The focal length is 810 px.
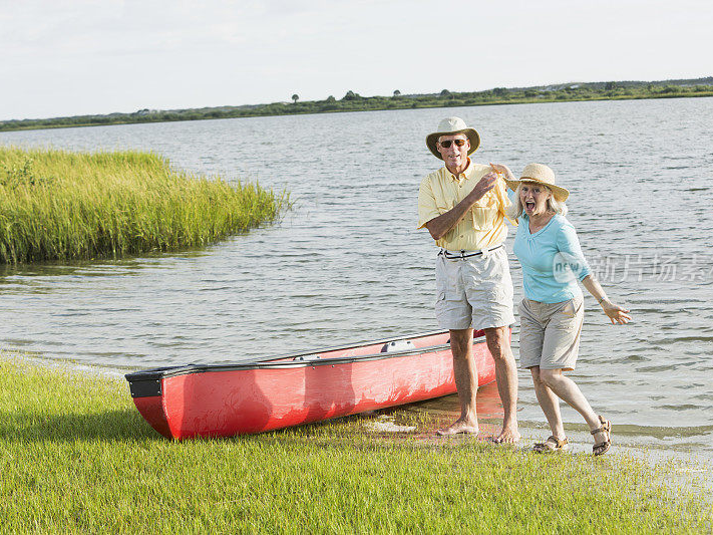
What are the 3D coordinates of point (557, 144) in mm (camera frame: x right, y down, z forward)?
(13031, -8014, 52134)

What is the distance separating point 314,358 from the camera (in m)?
7.62

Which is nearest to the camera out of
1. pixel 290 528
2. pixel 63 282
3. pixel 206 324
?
pixel 290 528

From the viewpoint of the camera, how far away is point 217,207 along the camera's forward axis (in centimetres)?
2162

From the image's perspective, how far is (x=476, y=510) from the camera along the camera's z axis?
4.80 meters

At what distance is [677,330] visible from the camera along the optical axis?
1078 centimetres

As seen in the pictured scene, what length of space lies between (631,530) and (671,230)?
1588 centimetres

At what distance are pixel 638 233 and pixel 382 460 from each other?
48.3ft

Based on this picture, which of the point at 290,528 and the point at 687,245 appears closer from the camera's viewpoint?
the point at 290,528

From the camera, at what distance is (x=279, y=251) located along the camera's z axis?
19.9 metres

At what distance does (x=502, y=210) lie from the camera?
622cm

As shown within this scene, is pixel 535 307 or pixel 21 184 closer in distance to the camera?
pixel 535 307

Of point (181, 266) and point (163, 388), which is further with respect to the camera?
point (181, 266)

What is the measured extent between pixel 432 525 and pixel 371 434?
8.51 ft

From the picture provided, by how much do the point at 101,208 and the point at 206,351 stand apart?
9080mm

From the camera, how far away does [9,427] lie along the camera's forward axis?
6752 mm

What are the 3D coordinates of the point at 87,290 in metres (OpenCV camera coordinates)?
(-5.21, 0.45, 15.77)

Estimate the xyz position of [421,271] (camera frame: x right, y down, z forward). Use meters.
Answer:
(1.35, 0.08, 16.63)

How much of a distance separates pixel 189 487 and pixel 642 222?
17.5 m

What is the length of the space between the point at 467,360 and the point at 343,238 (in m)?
15.2

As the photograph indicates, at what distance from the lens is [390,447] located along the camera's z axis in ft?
21.2

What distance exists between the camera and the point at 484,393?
28.8ft

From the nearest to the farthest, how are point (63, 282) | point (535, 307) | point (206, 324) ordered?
point (535, 307) → point (206, 324) → point (63, 282)
